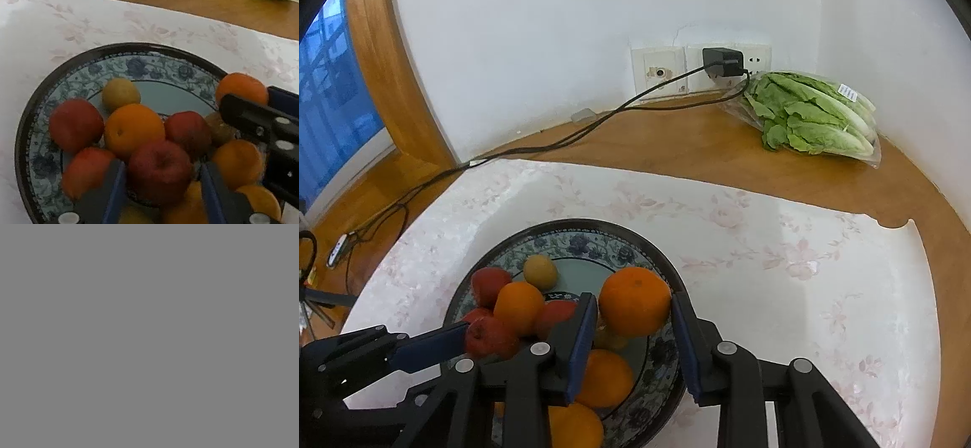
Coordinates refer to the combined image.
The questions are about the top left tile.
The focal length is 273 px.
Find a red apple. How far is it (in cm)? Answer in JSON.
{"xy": [160, 173], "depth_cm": 10.8}
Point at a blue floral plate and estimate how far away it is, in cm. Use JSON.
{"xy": [85, 80], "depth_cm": 18.5}
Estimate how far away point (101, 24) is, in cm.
24.9
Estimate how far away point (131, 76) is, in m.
0.20
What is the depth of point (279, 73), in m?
0.27
